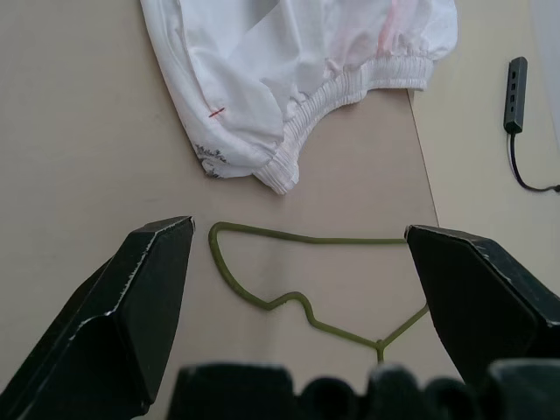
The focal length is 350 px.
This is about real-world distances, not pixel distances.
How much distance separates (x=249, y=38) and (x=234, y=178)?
8.0 centimetres

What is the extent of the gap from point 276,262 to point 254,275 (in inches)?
0.70

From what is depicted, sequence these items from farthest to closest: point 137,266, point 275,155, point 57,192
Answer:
point 275,155 > point 57,192 > point 137,266

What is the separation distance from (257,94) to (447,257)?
12.8cm

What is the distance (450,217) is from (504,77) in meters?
0.284

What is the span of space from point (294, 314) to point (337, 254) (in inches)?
2.09

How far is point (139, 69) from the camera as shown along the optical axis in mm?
171

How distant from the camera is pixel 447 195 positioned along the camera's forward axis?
34.1 cm

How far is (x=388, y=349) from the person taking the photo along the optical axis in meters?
0.255

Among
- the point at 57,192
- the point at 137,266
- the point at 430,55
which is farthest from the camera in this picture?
the point at 430,55

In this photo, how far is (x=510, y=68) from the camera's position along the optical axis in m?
0.483

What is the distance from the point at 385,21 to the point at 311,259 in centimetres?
17.8

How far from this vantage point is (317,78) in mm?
217

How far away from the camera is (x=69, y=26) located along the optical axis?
15.2 cm

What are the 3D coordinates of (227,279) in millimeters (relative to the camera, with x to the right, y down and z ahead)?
(-26, 40, 187)

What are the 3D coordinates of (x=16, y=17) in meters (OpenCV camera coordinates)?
(-0.106, -0.078, 0.141)

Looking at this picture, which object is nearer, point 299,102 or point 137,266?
point 137,266

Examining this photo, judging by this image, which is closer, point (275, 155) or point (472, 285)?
point (472, 285)

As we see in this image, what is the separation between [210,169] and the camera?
18.4 cm

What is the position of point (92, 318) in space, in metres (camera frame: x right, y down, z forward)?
(-0.030, 0.018, 0.055)

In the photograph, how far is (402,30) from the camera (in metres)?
0.269

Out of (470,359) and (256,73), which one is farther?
(256,73)

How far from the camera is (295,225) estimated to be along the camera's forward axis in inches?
8.67
